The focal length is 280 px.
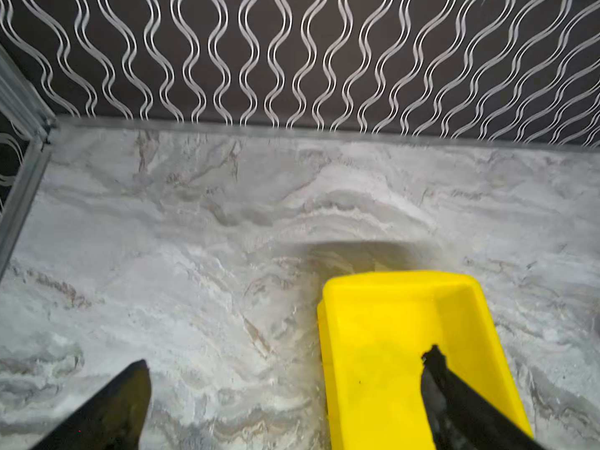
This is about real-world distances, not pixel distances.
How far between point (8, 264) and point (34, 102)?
0.813ft

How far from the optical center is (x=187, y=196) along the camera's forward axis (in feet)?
1.32

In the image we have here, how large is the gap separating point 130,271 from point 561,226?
65.8 centimetres

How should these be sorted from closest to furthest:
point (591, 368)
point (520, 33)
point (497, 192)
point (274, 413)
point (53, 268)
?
point (274, 413), point (53, 268), point (591, 368), point (520, 33), point (497, 192)

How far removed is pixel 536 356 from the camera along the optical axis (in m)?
0.37

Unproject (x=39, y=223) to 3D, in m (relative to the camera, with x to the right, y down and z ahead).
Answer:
(-0.342, -0.002, 0.353)

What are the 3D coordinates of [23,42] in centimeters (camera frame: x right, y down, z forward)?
(-37.1, -22.9, 35.8)

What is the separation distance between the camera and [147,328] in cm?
31.9

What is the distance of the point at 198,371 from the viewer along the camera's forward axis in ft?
1.01

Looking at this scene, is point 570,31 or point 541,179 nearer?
point 570,31

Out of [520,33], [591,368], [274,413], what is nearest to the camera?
[274,413]

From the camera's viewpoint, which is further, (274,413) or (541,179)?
(541,179)

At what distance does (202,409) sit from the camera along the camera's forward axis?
0.962 feet

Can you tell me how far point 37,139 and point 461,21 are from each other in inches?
25.89

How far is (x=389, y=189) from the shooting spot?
46.4 centimetres

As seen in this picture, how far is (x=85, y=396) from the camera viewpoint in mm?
283

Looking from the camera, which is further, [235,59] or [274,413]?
[235,59]

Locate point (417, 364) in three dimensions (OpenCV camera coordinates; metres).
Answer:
(0.141, 0.157, 0.344)

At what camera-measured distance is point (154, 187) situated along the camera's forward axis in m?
0.40

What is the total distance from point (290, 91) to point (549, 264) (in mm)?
471

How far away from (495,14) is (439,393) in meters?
0.48

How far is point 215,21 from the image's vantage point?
0.36 meters

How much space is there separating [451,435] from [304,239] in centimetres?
32.0
